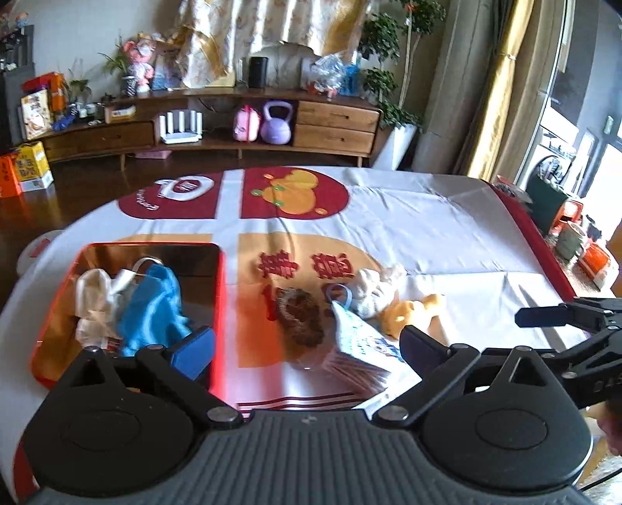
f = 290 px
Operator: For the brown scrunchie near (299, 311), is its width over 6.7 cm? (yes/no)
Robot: No.
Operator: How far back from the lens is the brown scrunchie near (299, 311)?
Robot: Its depth is about 12.8 in.
